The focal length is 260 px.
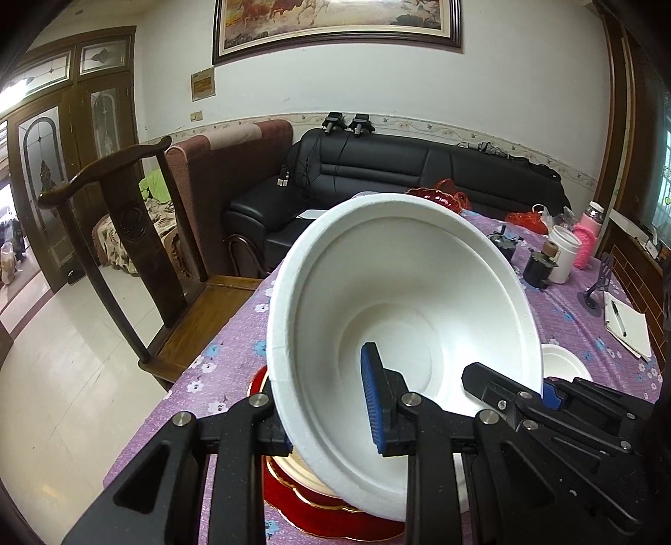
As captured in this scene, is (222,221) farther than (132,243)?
Yes

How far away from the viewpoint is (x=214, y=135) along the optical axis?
1034 millimetres

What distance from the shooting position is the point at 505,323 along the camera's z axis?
0.134 metres

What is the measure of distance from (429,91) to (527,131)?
71.6 centimetres

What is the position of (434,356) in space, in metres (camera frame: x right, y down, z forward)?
(0.063, 0.047, 0.151)

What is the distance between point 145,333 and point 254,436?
5.450ft

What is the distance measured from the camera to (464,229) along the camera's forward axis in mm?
138

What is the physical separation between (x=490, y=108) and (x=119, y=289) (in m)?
2.988

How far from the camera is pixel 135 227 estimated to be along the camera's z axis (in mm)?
509

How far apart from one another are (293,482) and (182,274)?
4.902 ft

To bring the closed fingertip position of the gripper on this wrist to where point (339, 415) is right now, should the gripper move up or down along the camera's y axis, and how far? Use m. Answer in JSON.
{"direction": "down", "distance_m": 0.027}

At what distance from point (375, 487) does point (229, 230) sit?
1427mm

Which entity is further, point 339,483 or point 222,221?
point 222,221

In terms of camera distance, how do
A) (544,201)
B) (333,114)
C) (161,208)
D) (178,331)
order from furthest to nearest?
(161,208)
(333,114)
(544,201)
(178,331)

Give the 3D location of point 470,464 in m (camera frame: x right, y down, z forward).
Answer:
(0.044, 0.060, 0.060)

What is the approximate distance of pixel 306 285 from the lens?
0.108 meters

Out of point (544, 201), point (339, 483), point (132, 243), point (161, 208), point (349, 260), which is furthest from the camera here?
point (161, 208)

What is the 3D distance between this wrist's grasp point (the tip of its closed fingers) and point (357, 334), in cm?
1.8

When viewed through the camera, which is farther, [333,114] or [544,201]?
[333,114]

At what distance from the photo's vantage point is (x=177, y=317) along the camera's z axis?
2.215ft

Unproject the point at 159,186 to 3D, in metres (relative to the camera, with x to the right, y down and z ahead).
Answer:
(-1.589, -0.869, 1.826)

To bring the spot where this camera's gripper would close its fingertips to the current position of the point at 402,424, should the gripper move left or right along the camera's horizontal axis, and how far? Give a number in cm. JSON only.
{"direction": "right", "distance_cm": 2.2}

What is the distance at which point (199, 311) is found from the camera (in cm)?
71.2

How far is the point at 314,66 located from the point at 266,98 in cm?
46.0

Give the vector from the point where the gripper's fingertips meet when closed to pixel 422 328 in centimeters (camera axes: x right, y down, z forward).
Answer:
(5.6, -0.6, 2.6)

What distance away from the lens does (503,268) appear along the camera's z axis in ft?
0.443

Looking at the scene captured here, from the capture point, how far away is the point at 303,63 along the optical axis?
132.4 cm
